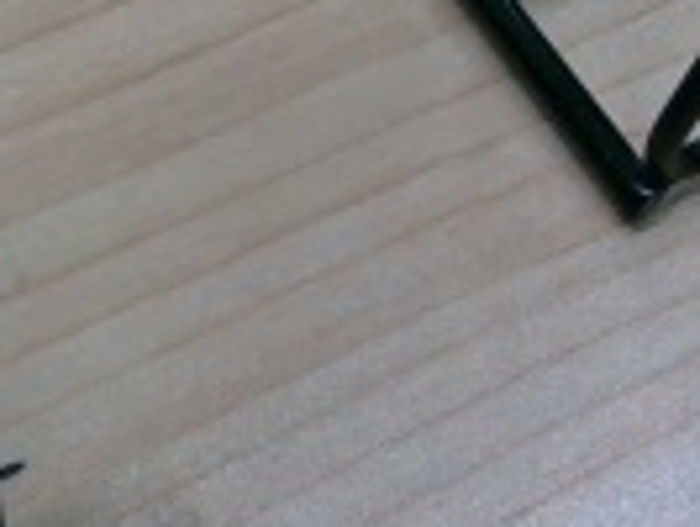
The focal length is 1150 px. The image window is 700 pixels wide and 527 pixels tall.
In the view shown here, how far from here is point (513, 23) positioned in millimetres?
127

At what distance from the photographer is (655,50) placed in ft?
0.415

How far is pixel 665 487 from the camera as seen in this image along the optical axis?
0.330ft

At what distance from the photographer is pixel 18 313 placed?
0.380 feet

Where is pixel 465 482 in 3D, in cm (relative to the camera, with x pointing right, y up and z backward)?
(1.1, -2.0, -10.3)

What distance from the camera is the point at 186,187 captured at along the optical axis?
0.401 ft

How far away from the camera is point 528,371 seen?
10.8 centimetres

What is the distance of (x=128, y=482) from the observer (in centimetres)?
10.6

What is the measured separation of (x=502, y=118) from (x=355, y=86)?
0.65 inches

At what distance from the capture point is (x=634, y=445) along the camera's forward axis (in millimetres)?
103

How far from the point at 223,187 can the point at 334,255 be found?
0.048 feet

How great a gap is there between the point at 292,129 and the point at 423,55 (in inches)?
0.68

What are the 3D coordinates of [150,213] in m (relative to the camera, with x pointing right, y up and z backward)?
(-0.020, 0.005, -0.121)

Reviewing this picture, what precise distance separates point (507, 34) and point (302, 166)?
0.027 metres

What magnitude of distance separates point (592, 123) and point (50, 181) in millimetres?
57

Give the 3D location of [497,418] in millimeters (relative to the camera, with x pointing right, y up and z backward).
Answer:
(14, -15, -106)

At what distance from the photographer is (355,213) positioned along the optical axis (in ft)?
0.389
